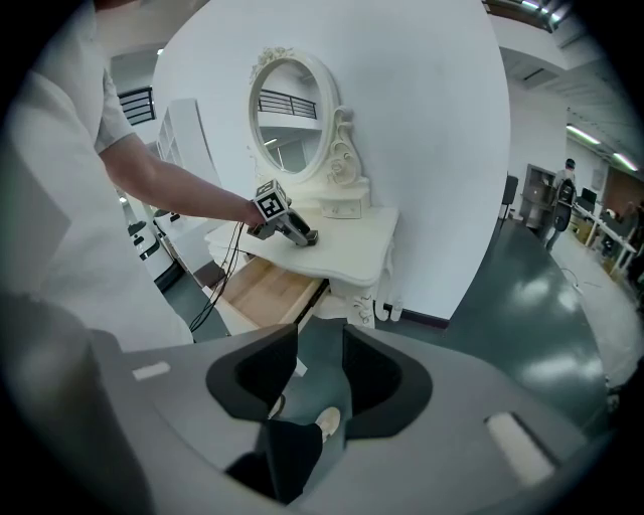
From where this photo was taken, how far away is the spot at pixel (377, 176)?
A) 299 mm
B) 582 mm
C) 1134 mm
B)
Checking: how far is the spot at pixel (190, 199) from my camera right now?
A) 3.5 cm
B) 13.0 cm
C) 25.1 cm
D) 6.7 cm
C)
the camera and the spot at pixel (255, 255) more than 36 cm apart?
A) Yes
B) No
A)
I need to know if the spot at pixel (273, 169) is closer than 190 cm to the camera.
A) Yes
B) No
A)
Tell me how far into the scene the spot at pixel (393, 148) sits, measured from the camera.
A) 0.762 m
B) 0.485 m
B)
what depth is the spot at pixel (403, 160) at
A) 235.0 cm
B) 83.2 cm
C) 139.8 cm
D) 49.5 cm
D)
